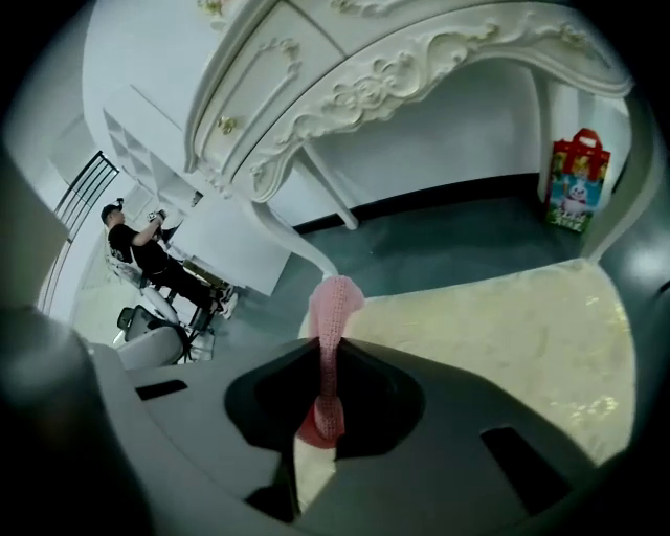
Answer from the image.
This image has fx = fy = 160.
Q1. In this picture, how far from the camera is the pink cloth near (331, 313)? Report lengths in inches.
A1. Its depth is about 4 in.

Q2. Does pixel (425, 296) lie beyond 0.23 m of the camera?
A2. no

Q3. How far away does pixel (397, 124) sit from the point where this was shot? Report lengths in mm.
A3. 425 mm from the camera.

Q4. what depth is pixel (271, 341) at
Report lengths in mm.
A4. Estimated at 866 mm.

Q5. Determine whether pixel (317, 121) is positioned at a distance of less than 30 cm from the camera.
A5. yes

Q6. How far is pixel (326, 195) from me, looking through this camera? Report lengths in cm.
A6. Maybe 72 cm.

